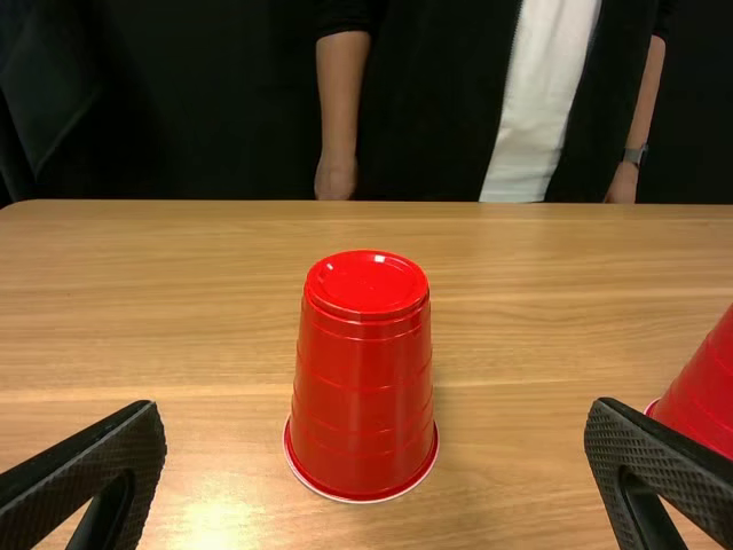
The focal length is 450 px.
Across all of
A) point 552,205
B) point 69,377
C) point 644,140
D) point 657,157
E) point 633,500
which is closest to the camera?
point 633,500

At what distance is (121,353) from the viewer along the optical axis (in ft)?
1.09

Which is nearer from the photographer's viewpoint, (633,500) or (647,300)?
(633,500)

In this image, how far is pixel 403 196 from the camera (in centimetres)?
67.6

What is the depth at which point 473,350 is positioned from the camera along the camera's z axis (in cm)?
35.3

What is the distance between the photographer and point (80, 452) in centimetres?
6.5

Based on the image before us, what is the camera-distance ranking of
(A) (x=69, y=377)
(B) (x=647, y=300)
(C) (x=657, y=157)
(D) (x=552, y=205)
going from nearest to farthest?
(A) (x=69, y=377) → (B) (x=647, y=300) → (D) (x=552, y=205) → (C) (x=657, y=157)

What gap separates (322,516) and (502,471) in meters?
0.11

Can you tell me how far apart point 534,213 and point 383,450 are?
0.47m

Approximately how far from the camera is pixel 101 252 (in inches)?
18.22

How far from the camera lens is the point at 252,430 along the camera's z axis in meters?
0.28

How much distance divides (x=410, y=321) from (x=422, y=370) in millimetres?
34

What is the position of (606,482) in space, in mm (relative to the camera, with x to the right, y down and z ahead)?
(40, 36, 75)

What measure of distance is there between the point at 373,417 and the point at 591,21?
0.62 m

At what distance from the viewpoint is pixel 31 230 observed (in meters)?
0.50

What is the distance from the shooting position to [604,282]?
1.483 ft

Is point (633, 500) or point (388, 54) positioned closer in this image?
point (633, 500)

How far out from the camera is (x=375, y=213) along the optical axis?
58.2cm

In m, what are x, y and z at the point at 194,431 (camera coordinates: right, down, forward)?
(-0.108, 0.098, 0.274)

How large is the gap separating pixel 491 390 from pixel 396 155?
16.44 inches

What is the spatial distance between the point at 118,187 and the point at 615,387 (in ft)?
2.22

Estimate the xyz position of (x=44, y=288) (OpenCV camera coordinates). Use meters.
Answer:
(-0.296, 0.014, 0.402)
